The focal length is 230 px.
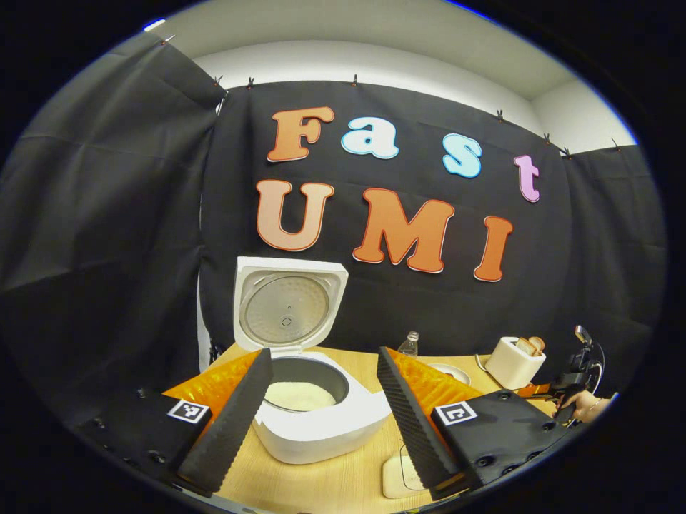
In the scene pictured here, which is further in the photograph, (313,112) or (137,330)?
(313,112)

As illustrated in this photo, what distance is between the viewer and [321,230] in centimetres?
87.8

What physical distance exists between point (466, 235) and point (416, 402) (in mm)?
906

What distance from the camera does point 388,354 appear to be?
13.4cm

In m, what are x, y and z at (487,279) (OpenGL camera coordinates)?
(0.629, -0.106, -0.844)

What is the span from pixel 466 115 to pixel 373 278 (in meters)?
1.013

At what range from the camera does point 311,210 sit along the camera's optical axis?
872 mm

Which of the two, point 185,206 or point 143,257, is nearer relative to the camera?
point 143,257

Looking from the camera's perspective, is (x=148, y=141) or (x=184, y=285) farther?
(x=184, y=285)

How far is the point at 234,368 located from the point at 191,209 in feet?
3.255

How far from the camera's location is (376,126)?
2.694ft

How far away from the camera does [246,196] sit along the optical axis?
899 mm

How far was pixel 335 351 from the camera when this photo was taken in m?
0.791

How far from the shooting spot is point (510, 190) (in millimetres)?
800

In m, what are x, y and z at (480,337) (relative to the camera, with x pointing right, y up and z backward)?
(0.653, -0.417, -0.869)

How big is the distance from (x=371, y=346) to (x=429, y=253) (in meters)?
0.496

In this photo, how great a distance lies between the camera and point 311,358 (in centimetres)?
49.1
